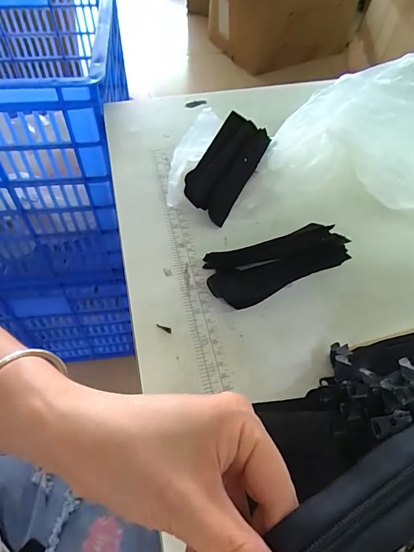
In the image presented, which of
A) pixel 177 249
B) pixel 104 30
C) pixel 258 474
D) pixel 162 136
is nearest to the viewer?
pixel 258 474

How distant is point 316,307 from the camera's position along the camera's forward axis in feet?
1.13

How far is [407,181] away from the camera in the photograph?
38.3 cm

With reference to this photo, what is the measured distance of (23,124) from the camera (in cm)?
50.9

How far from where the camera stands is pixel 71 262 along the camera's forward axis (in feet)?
2.48

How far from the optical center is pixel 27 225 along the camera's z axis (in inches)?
26.13

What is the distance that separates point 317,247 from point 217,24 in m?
2.11

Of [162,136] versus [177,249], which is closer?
[177,249]

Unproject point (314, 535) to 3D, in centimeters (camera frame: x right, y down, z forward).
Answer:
(4.5, 10.9, 16.3)

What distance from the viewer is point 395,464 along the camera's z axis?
17.4cm

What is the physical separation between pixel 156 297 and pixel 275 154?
209 millimetres

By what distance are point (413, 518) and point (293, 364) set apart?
0.15 metres

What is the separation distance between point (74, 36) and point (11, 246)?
66.6cm

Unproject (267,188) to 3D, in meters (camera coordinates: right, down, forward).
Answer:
(0.064, -0.093, 0.410)

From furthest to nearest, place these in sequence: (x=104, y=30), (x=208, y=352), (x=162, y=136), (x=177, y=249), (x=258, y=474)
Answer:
(x=104, y=30) > (x=162, y=136) > (x=177, y=249) > (x=208, y=352) > (x=258, y=474)

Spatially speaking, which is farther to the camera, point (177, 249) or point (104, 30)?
point (104, 30)

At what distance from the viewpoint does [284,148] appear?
1.392ft

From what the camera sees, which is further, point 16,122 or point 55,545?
point 16,122

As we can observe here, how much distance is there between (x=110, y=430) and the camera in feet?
0.56

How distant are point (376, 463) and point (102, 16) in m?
0.64

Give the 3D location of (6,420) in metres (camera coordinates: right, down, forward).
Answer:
(-0.107, 0.078, 0.207)

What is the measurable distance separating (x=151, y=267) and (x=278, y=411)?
0.17m

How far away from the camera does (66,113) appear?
496 mm
